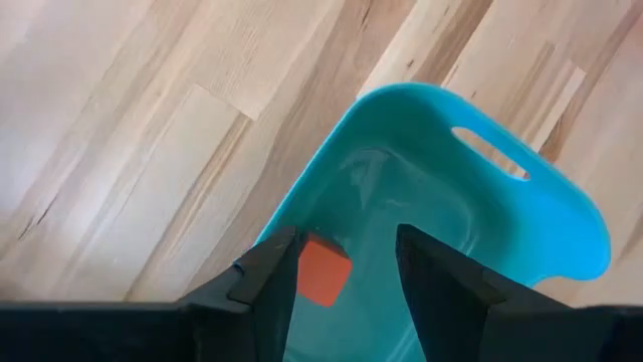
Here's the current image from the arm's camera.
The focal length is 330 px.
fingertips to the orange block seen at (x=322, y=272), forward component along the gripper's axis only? 5.6 centimeters
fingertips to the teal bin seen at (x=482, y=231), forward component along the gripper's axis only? 10.1 centimeters
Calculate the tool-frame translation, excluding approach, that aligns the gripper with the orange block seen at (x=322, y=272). 1.1 centimeters to the left, then 5.2 centimeters down
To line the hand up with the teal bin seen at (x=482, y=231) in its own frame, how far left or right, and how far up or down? 9.8 centimeters to the right, then 5.1 centimeters down
